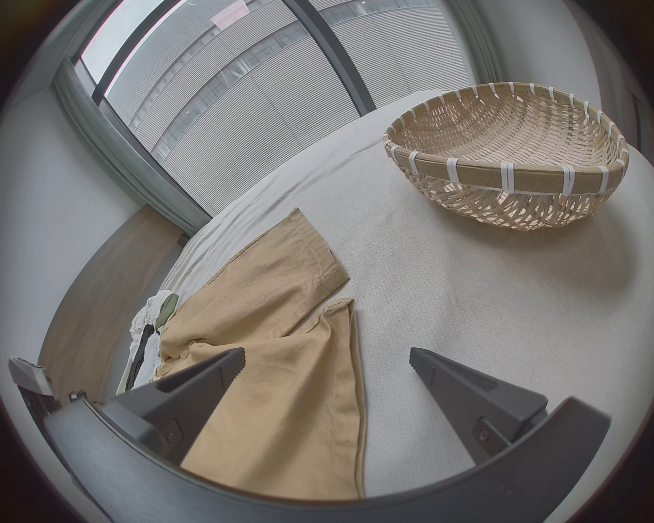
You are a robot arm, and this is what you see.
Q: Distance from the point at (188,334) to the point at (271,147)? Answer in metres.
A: 1.171 m.
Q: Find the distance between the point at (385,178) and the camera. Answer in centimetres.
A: 25.4 cm.
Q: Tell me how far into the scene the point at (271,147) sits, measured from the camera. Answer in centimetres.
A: 99.8 cm.
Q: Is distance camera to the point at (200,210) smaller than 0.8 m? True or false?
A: False.
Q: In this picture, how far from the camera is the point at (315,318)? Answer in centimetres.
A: 16.3 cm.
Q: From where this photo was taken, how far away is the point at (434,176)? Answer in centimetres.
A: 10.6 cm.
